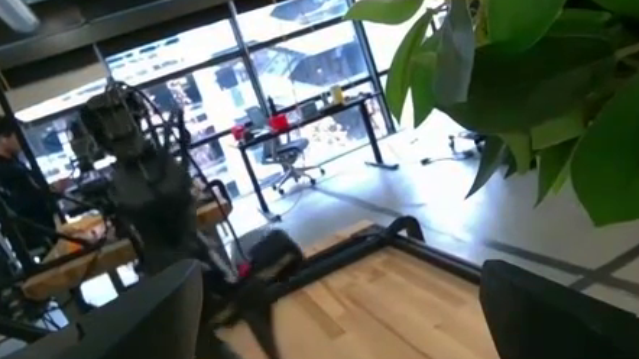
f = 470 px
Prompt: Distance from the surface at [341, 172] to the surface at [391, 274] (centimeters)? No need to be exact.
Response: 445cm.

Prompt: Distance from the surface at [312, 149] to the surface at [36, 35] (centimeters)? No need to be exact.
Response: 270cm.

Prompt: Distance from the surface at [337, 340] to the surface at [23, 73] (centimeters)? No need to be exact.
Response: 443cm.

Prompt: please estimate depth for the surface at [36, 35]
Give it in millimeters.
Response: 4009mm.

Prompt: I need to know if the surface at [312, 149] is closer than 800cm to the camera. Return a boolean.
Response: True

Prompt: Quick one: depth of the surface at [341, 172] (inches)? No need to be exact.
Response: 205in.

